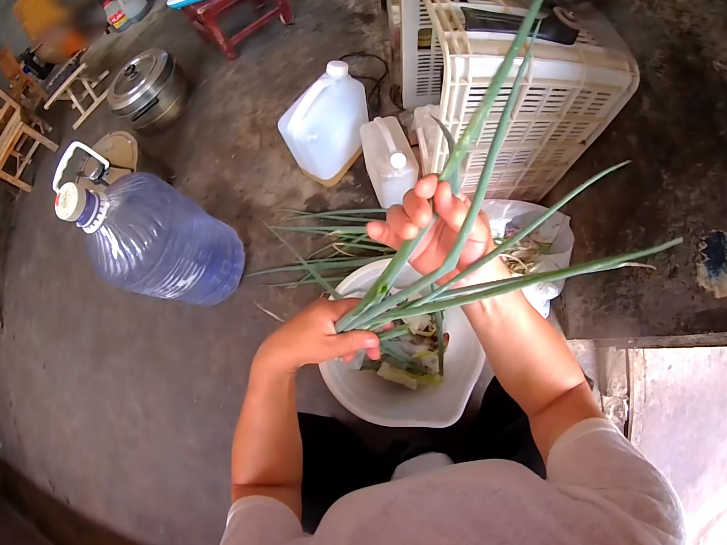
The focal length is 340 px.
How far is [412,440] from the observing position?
580 mm

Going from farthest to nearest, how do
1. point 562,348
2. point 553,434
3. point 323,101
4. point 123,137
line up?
point 123,137 > point 323,101 > point 562,348 > point 553,434

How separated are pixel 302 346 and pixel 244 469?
176 millimetres

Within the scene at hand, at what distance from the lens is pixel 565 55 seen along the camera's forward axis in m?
0.314

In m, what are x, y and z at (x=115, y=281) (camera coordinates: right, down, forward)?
(-0.449, 0.016, 0.489)

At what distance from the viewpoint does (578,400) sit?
285mm

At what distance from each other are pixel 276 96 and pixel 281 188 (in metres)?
0.323

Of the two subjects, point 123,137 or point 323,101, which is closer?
point 323,101

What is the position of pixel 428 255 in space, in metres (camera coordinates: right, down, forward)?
(0.059, -0.016, 0.304)

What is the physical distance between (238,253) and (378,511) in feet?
2.202

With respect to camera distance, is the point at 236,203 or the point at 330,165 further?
the point at 236,203

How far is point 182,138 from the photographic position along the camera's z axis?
37.79 inches

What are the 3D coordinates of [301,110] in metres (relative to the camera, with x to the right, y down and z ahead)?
(-0.126, -0.325, 0.616)

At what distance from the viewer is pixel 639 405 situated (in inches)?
26.22

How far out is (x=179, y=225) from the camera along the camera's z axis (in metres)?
0.541

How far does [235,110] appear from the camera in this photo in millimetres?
942

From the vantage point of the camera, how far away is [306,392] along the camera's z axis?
0.770 metres

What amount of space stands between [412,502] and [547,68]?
1.729 feet

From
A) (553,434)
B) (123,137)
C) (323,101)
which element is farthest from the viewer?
(123,137)

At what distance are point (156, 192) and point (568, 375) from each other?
67.3cm

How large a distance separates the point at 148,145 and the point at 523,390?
1293 millimetres

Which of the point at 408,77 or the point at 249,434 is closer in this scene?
the point at 249,434

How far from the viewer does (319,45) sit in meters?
0.934
